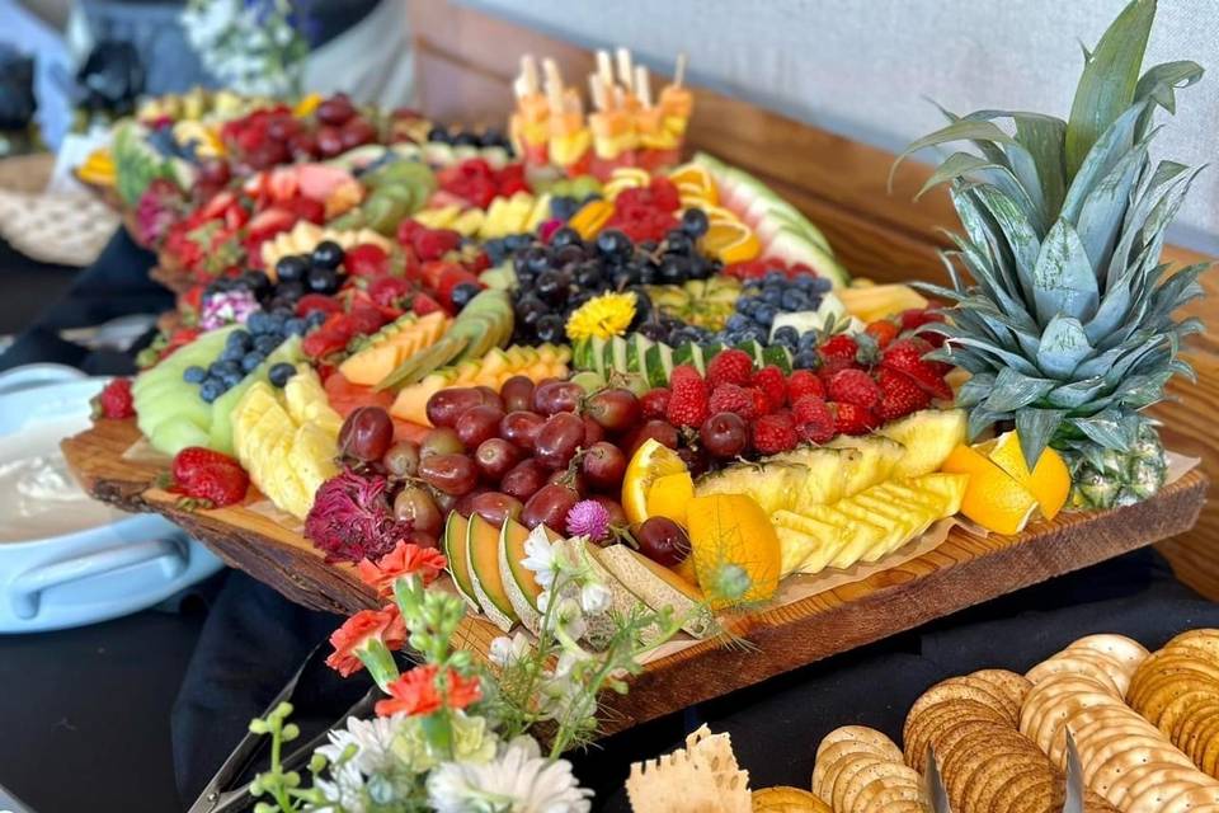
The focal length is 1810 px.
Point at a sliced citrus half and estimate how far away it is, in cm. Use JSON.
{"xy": [991, 492], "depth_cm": 117.7}
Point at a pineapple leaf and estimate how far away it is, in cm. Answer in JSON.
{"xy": [1064, 277], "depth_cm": 114.4}
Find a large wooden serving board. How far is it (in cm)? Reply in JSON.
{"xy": [704, 661], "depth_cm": 108.8}
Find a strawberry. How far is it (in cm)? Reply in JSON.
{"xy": [208, 477], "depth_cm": 126.4}
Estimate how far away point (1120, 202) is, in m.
1.128
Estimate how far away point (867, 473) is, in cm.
118.3
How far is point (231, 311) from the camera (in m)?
1.539
